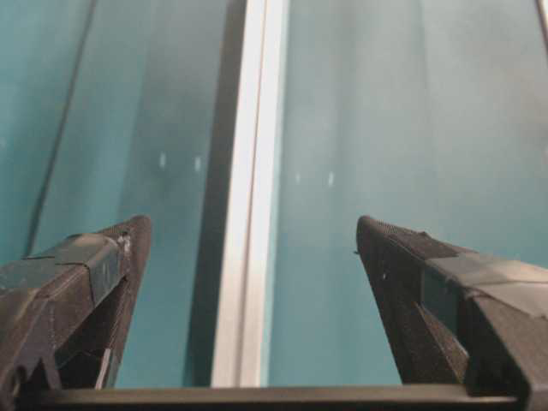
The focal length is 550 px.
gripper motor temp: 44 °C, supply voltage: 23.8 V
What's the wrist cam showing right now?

An open two-jaw gripper facing a blurry teal surface with a pale strip running down it.

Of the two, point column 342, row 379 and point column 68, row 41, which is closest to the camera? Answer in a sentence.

Point column 342, row 379 sits closer.

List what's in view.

Two dark gripper fingers with greyish pads, a dark bar along the bottom edge, a teal surface and a long whitish strip.

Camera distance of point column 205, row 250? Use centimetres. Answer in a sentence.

I'd say 44.8 centimetres.

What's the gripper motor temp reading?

The gripper motor is at 44 °C.

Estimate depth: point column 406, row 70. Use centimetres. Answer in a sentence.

The camera is 54.1 centimetres from point column 406, row 70.

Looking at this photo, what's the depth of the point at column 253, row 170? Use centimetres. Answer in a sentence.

I'd say 43.8 centimetres.

